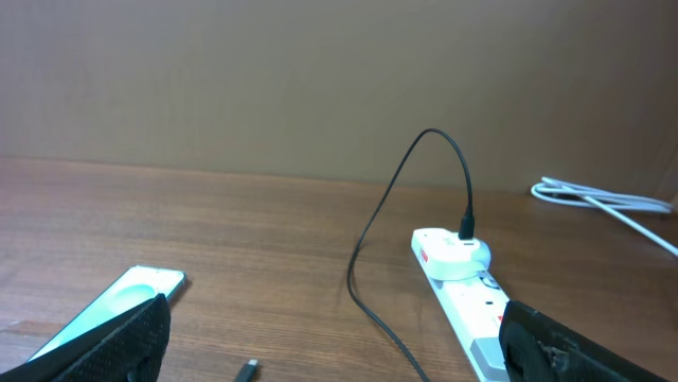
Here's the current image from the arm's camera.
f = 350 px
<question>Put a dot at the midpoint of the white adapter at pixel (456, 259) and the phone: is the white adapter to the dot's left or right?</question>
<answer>Right.</answer>
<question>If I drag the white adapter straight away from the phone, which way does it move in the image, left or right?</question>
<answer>Right.</answer>
